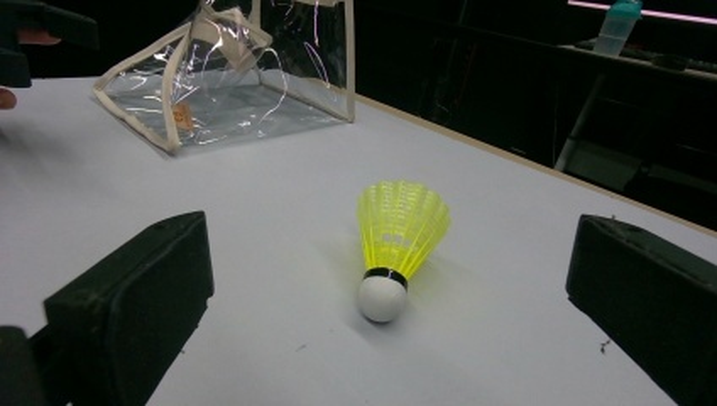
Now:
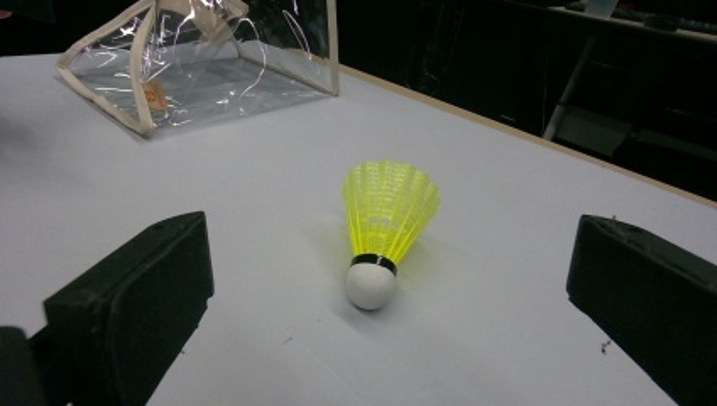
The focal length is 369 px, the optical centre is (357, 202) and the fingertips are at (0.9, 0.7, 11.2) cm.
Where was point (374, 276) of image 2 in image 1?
[385, 289]
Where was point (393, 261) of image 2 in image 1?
[404, 275]
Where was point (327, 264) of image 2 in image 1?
[340, 279]
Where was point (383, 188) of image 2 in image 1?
[396, 206]
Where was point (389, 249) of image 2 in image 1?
[401, 264]
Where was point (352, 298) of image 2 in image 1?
[364, 310]
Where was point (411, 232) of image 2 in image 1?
[422, 249]
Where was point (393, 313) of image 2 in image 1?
[402, 326]
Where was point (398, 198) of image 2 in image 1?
[410, 216]
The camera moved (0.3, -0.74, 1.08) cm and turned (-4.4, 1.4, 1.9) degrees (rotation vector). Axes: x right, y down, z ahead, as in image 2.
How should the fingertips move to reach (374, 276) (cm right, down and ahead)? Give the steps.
Same point in image 1: (385, 289)
Lens distortion: small
With the camera's turn undone = (385, 289) rotated by (4.4, -1.4, -1.9) degrees = (378, 259)
Parallax in y = 259 - 276 = -17 px
Pixels from centre = 259 - 202 = 57 px
Depth = (focal length · move down - pixels from centre · move ahead) / parallax = (369 · (-0.74) - 57 · 1.08) / (-17) = (-273.06 - 61.56) / (-17) = -334.62 / (-17) = 19.7 cm
Right of the camera = (x - centre x) · depth / focal length = (374 - 357) · 19.7 / 369 = 0.9 cm
Down from the camera = (y - centre y) · depth / focal length = (276 - 202) · 19.7 / 369 = 4.0 cm
From the fingertips = (right, down, depth) - fingertips = (0.9, 4.0, 19.7) - (0.9, 0.7, 11.2) = (0.0, 3.3, 8.5) cm
Would the fingertips close on that exact spot? no
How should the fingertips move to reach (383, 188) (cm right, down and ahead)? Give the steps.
Same point in image 1: (396, 206)
Lens distortion: small
With the camera's turn undone = (396, 206) rotated by (4.4, -1.4, -1.9) degrees = (387, 177)
Parallax in y = 177 - 188 = -11 px
Pixels from centre = 177 - 202 = -25 px
Depth = (focal length · move down - pixels from centre · move ahead) / parallax = (369 · (-0.74) - (-25) · 1.08) / (-11) = (-273.06 - (-27)) / (-11) = -246.06 / (-11) = 22.4 cm
Right of the camera = (x - centre x) · depth / focal length = (383 - 357) · 22.4 / 369 = 1.6 cm
Down from the camera = (y - centre y) · depth / focal length = (188 - 202) · 22.4 / 369 = -0.8 cm
From the fingertips = (right, down, depth) - fingertips = (1.6, -0.8, 22.4) - (0.9, 0.7, 11.2) = (0.7, -1.5, 11.2) cm
Would the fingertips close on that exact spot? no
